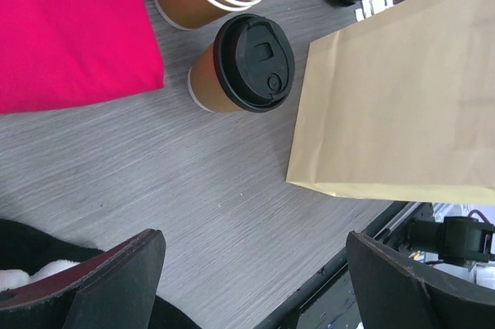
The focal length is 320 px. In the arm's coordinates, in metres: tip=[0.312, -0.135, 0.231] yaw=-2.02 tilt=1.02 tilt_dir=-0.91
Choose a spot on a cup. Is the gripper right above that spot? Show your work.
Cup: at (182, 14)
Spot straight below the gripper: (129, 212)
Gap right in the image ≈ 0.038 m
Gap up in the image ≈ 0.196 m
Image right, in the arm's axes = (cos(yaw), sin(yaw)) = (cos(-2.02), sin(-2.02)) = (-0.434, -0.901)
Image up, in the arm's axes = (-sin(yaw), cos(yaw)) = (0.901, -0.434)
Move = gap right × image right + gap up × image up = 0.038 × (-0.434, -0.901) + 0.196 × (0.901, -0.434) = (0.160, -0.119) m
Goal = tip + move = (0.312, -0.135) + (0.160, -0.119) = (0.472, -0.254) m
Length of the move = √(0.160² + (-0.119)²) = 0.199 m
Lined up (within 0.02 m)? 0.199 ≥ 0.02, so no
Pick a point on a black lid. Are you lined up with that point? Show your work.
Black lid: at (254, 63)
Spot straight below the gripper: (129, 212)
Gap right in the image ≈ 0.080 m
Gap up in the image ≈ 0.136 m
Image right, in the arm's axes = (cos(yaw), sin(yaw)) = (cos(-2.02), sin(-2.02)) = (-0.434, -0.901)
Image up, in the arm's axes = (-sin(yaw), cos(yaw)) = (0.901, -0.434)
Move = gap right × image right + gap up × image up = 0.080 × (-0.434, -0.901) + 0.136 × (0.901, -0.434) = (0.088, -0.131) m
Goal = tip + move = (0.312, -0.135) + (0.088, -0.131) = (0.400, -0.266) m
Length of the move = √(0.088² + (-0.131)²) = 0.158 m
Lined up (within 0.02 m)? 0.158 ≥ 0.02, so no
